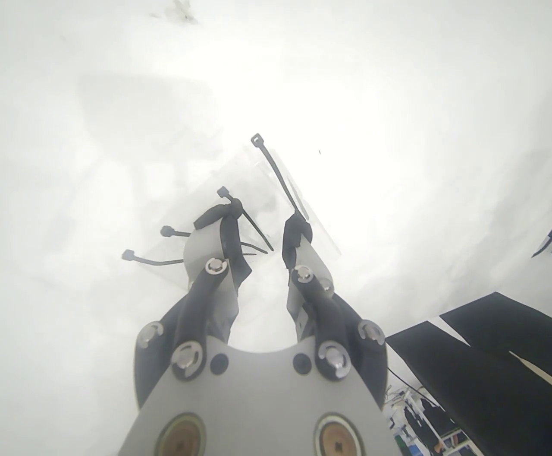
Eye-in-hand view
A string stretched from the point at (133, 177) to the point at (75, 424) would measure 311 millimeters.
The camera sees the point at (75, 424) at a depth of 222 millimeters.
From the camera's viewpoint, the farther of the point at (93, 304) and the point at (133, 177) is the point at (93, 304).
